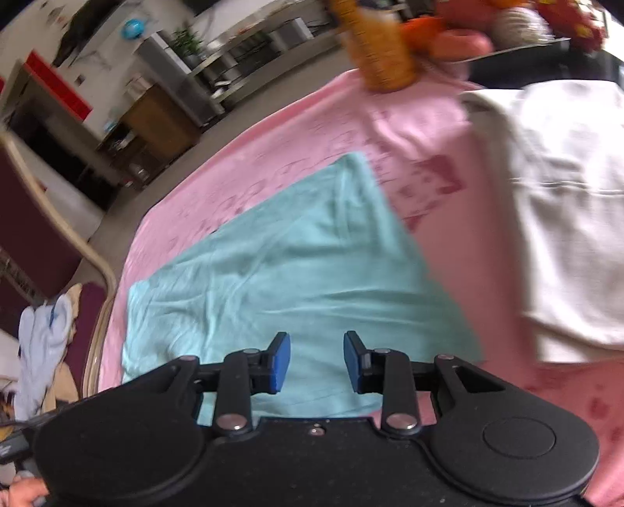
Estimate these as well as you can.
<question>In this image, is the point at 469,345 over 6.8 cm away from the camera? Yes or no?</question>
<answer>yes</answer>
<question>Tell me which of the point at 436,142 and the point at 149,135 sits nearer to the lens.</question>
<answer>point at 436,142</answer>
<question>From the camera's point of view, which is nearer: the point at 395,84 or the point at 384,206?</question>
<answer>point at 384,206</answer>
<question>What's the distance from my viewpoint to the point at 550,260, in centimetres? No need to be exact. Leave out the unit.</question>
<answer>13</answer>
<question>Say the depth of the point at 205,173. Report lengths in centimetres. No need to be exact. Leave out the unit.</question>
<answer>53</answer>
